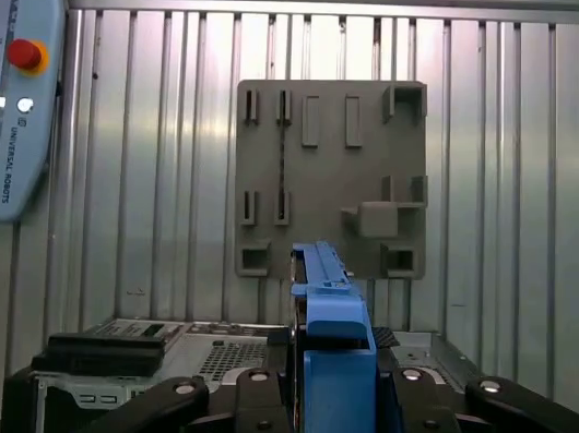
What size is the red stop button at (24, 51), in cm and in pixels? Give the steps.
Real span ≈ 2.9 cm
Edges: (24, 39), (24, 69)
Span in pixels = 69 - 39 = 30 px
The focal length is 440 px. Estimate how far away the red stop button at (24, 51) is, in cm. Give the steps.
Distance from the camera = focal length · real span / span in pixels = 440 · 2.9 / 30 = 42.5 cm
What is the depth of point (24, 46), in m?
0.43
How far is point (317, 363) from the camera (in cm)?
12.7
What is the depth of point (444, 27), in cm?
49.6
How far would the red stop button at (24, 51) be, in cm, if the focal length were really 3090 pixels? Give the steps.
Distance from the camera = focal length · real span / span in pixels = 3090 · 2.9 / 30 = 298.7 cm
